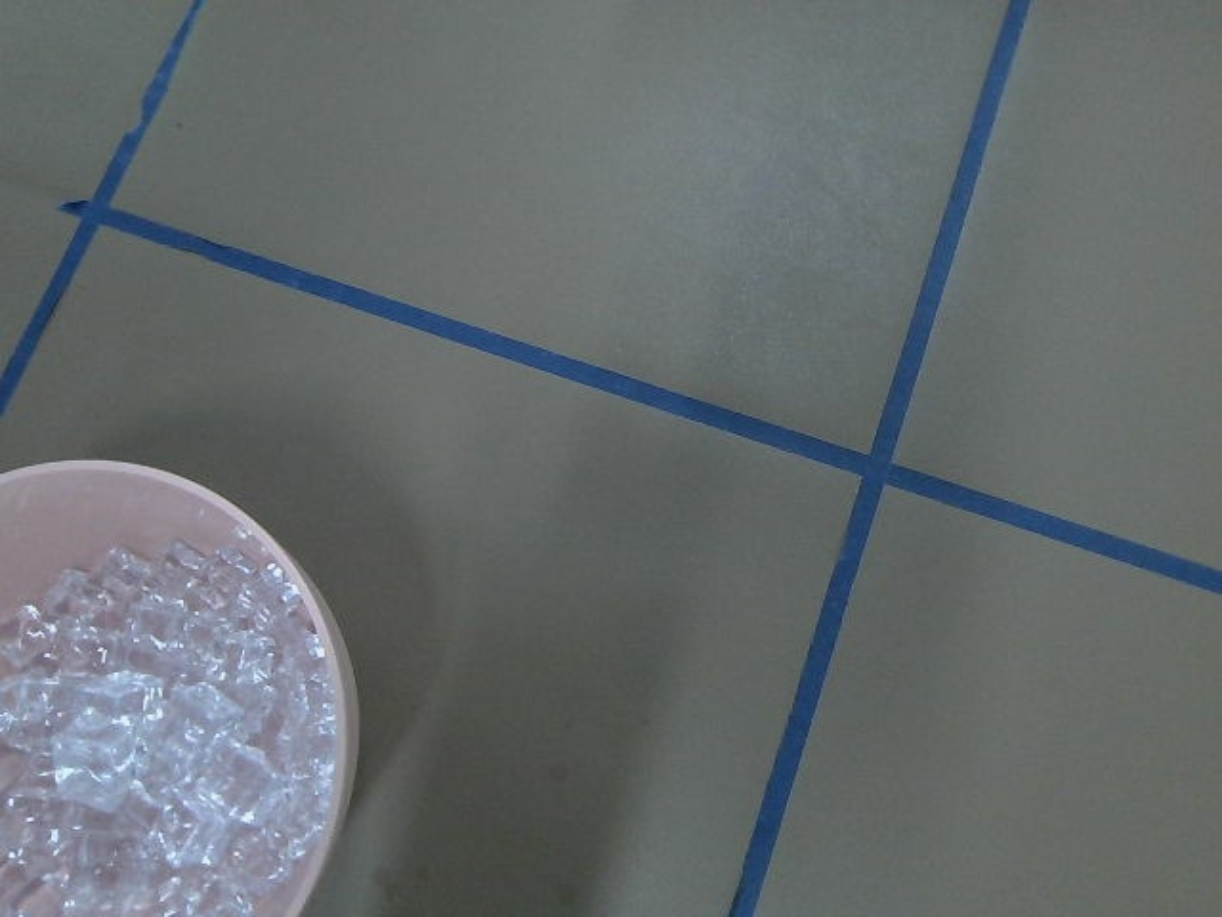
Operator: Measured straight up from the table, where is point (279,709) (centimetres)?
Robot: 3.7 cm
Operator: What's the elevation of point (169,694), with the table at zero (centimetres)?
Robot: 4.1 cm
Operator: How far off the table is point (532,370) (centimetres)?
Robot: 0.0 cm
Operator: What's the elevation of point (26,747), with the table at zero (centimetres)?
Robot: 4.1 cm
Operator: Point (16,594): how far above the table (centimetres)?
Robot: 3.6 cm
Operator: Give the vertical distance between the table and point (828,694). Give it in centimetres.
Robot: 0.0 cm
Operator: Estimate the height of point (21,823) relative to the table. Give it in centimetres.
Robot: 3.8 cm
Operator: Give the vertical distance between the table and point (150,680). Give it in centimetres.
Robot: 4.0 cm
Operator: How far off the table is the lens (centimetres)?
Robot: 39.9 cm
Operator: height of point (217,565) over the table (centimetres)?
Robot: 3.4 cm
